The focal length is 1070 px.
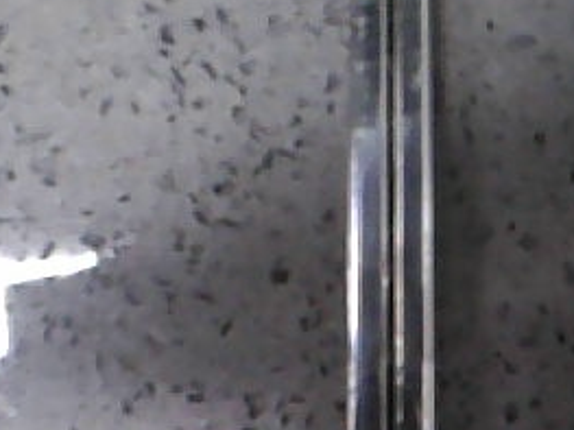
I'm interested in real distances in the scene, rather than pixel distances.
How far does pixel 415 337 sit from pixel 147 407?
0.039m

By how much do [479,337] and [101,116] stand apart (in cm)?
6.0

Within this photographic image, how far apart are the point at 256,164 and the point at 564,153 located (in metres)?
0.042

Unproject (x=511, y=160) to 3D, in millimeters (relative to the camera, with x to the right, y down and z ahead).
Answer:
(30, -7, 145)

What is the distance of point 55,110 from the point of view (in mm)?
145

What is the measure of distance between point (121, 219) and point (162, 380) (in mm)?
23

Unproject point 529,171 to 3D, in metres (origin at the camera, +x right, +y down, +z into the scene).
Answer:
(0.033, -0.006, 0.145)

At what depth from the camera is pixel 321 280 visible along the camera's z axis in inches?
5.82

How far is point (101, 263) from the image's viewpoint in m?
0.148

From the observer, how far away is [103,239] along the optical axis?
14.8 centimetres

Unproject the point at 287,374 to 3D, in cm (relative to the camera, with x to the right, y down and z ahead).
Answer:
(0.0, 2.2, 15.0)

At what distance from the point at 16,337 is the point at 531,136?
7.6 centimetres

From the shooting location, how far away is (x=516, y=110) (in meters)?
0.144

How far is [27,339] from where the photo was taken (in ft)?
0.493

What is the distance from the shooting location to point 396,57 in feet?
0.468

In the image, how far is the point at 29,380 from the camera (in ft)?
0.496

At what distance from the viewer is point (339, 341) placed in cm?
14.9

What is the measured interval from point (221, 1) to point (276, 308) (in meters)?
0.042
